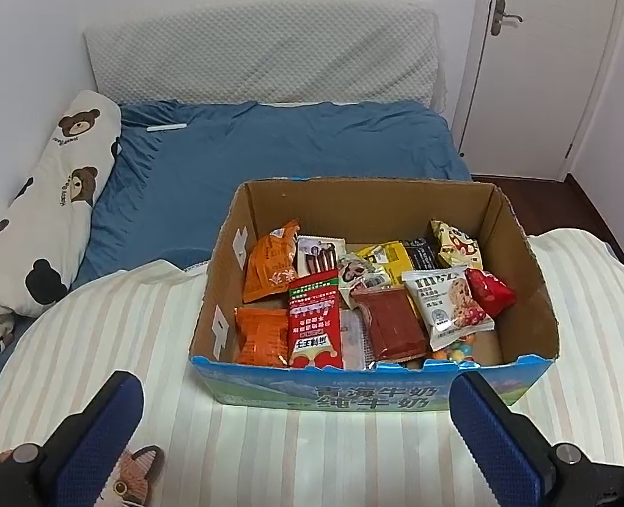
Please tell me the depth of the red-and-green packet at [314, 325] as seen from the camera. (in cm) 35.4 cm
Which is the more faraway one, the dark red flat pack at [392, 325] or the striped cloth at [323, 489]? the dark red flat pack
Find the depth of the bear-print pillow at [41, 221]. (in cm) 84.2 cm
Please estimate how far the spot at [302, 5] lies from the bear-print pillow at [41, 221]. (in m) 1.160 m
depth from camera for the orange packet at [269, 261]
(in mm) 424 mm
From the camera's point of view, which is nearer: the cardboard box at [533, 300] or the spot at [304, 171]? the cardboard box at [533, 300]
